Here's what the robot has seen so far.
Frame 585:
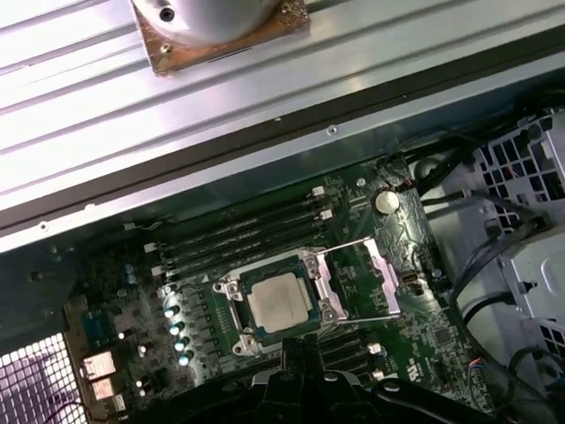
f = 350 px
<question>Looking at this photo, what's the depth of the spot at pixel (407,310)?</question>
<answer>The camera is 30cm from the spot at pixel (407,310).</answer>
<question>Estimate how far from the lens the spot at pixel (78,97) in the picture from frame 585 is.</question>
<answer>Estimated at 34cm.</answer>
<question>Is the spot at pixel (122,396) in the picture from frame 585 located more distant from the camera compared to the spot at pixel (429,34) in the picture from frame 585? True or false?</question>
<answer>False</answer>
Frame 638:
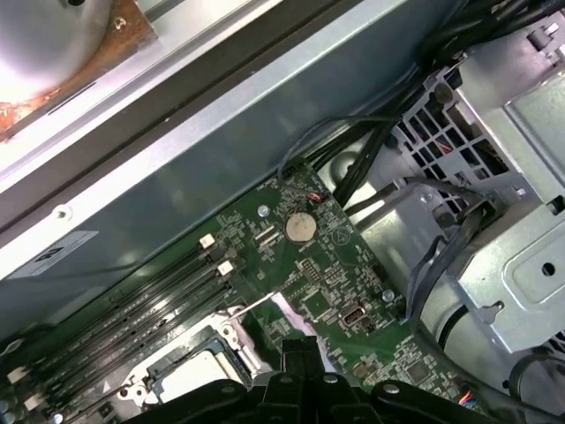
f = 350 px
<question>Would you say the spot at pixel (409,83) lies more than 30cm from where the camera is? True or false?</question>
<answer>False</answer>
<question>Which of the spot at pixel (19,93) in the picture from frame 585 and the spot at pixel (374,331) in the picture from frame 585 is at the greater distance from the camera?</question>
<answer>The spot at pixel (19,93) in the picture from frame 585 is deeper.</answer>
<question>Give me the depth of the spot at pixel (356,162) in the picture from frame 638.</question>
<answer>Maybe 25cm.</answer>
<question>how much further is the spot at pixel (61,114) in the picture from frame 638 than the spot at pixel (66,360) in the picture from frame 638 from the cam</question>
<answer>4cm behind.</answer>
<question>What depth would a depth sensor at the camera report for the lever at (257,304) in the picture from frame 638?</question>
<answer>That's 23cm.</answer>
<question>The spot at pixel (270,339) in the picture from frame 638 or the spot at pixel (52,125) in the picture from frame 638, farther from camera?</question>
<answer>The spot at pixel (52,125) in the picture from frame 638 is more distant.</answer>
